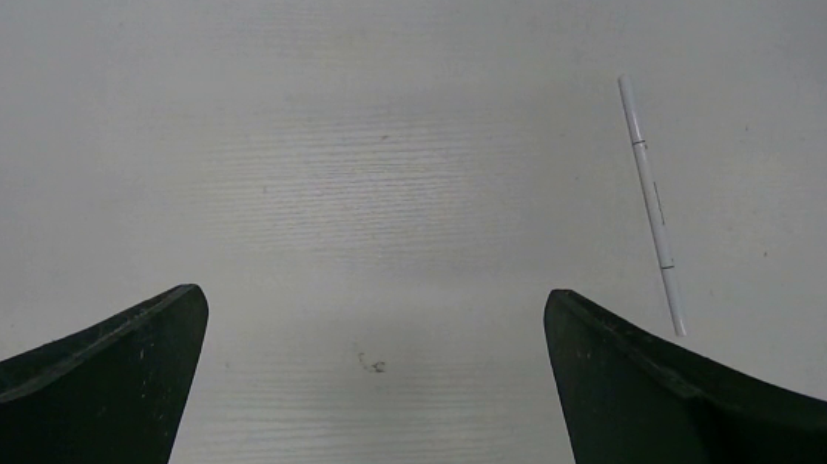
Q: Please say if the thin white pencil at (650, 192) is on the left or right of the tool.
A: I'm going with right.
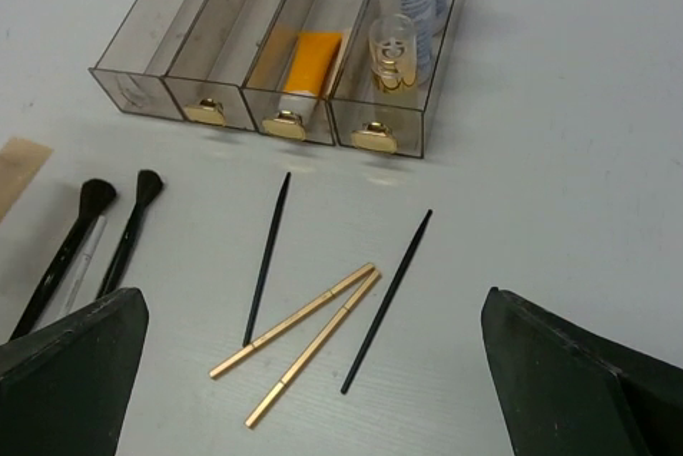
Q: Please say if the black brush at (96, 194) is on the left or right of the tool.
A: I'm going with left.
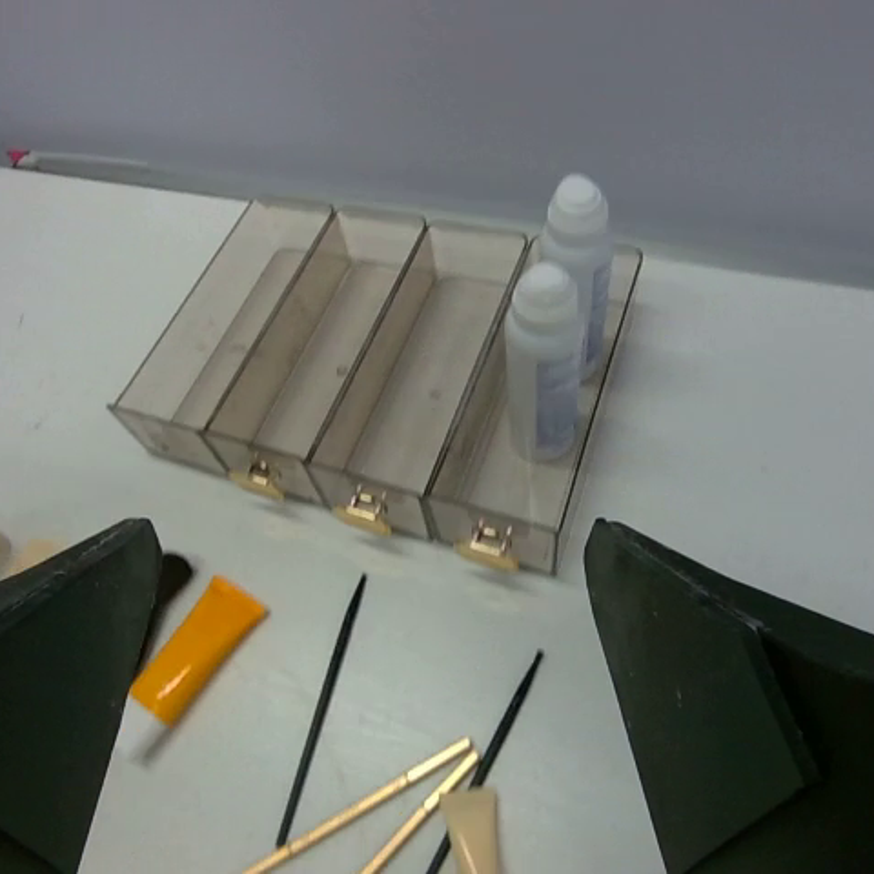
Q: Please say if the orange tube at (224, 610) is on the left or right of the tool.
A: I'm going with left.
